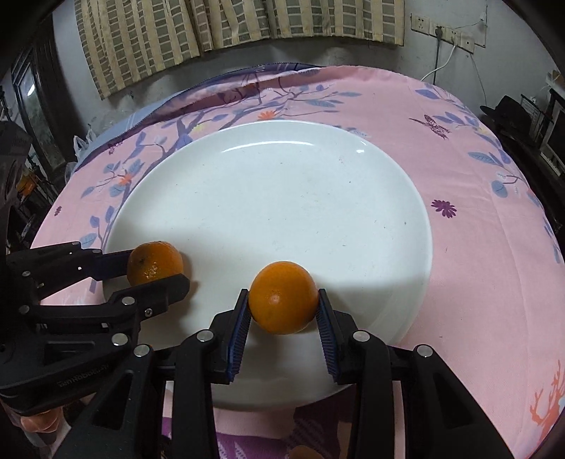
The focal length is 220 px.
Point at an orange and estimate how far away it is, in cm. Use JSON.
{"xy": [283, 292], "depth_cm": 9.9}
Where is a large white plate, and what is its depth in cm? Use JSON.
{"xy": [250, 196], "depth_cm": 19.1}
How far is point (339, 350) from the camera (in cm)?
7.0
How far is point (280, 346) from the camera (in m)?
0.117
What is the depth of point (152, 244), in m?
0.129
